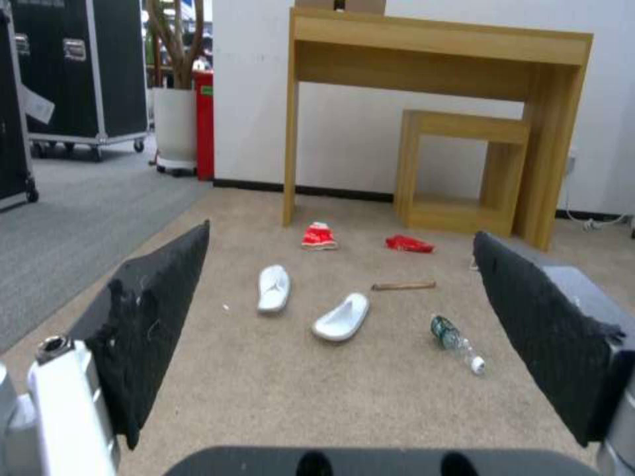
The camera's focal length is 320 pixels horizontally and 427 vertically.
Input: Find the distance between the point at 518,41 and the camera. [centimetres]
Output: ~141.9 centimetres
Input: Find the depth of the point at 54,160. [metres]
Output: ~2.508 metres
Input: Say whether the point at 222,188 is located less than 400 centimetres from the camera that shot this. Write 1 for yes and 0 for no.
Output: 1
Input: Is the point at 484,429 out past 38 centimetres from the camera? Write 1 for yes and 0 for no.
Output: 1
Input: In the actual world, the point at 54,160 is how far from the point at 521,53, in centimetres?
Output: ~318.6 centimetres
